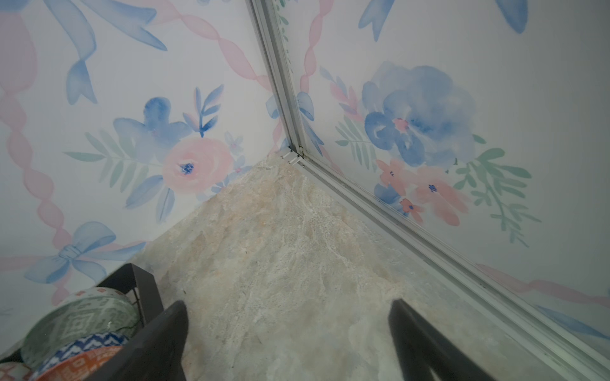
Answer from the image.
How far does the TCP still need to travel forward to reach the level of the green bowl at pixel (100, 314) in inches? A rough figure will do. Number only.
7

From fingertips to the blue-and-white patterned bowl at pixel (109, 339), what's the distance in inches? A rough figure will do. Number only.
12

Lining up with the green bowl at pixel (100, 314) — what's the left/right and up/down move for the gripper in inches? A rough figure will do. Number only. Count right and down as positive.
(-12, 9)

